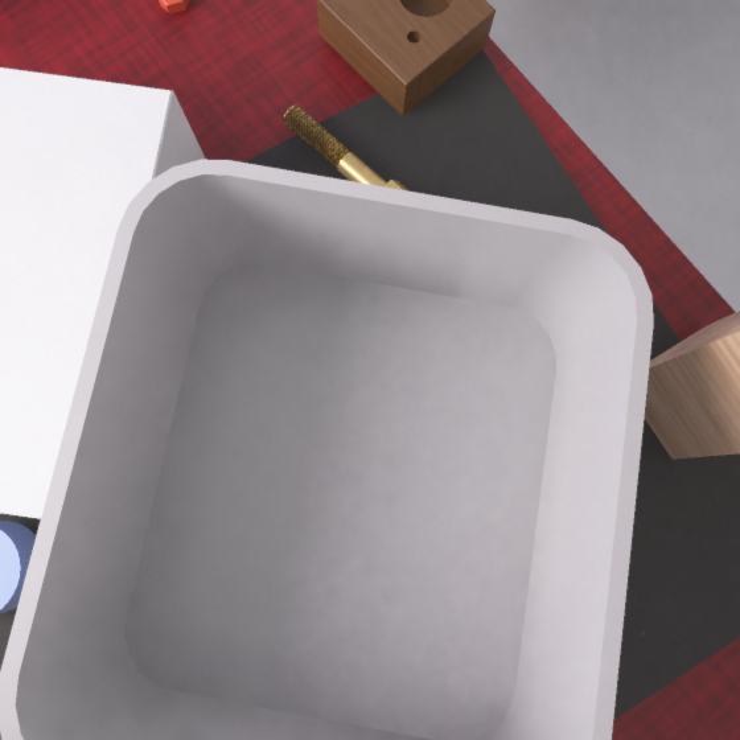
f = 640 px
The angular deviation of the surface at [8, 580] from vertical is 90 degrees.
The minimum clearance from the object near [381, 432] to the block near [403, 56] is 4 inches.
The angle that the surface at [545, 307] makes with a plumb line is 0 degrees.
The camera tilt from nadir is 10 degrees.
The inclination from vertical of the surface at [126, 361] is 0 degrees.
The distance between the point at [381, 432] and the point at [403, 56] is 8 inches.
